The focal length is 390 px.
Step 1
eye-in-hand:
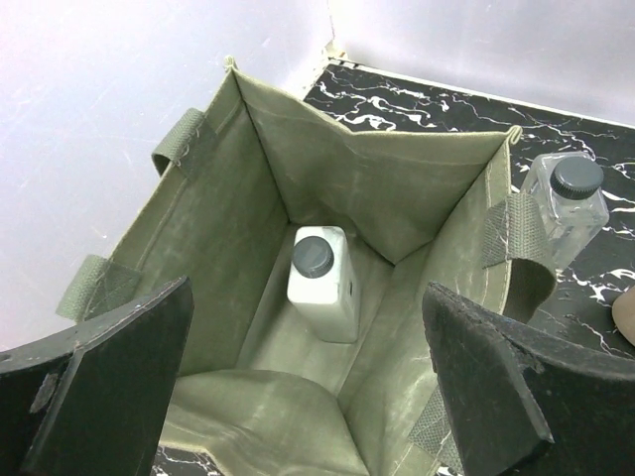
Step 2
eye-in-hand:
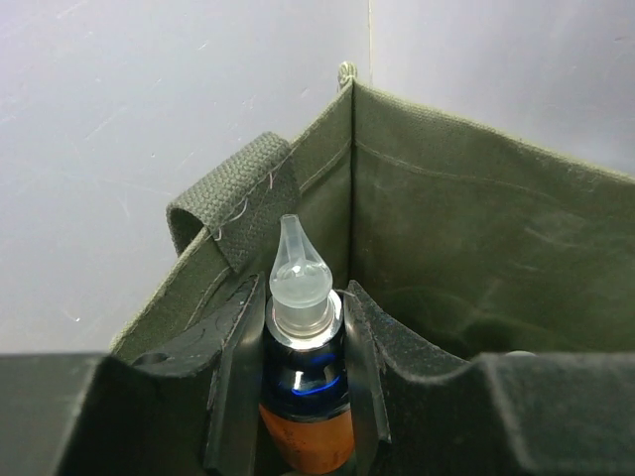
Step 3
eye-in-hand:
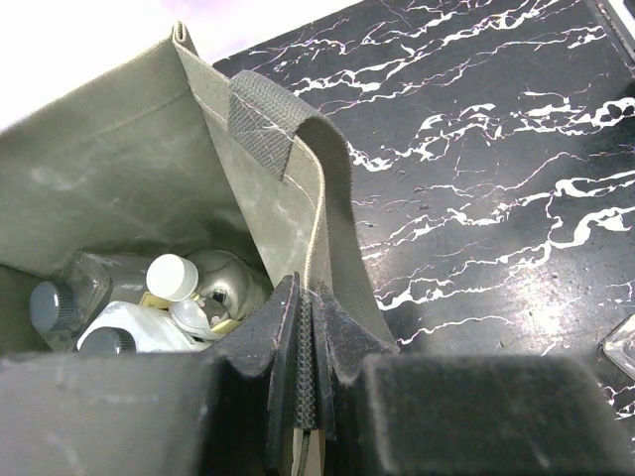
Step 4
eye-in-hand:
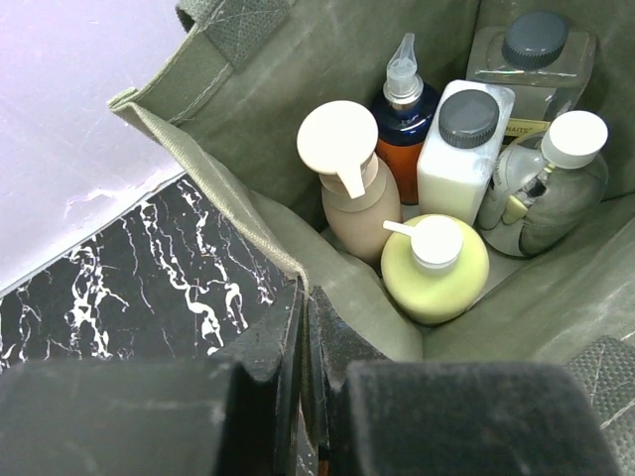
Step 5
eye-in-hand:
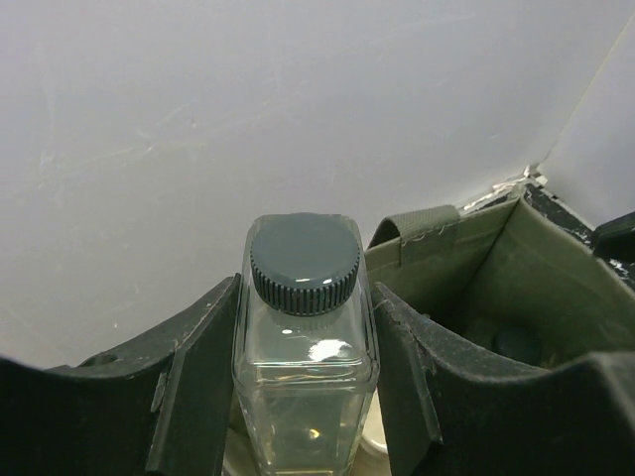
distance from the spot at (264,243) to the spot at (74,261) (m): 0.30
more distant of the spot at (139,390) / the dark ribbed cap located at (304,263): dark ribbed cap located at (304,263)
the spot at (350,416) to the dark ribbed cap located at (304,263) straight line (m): 0.06
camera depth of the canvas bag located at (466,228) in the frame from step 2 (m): 0.19
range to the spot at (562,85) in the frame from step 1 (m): 0.56
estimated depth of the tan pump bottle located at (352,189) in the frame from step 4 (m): 0.22
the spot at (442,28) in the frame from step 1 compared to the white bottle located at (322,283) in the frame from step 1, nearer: white bottle located at (322,283) in the frame from step 1
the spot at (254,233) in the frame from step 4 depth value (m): 0.14
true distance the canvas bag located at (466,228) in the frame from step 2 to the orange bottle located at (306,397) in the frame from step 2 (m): 0.11
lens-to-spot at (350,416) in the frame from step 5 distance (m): 0.14
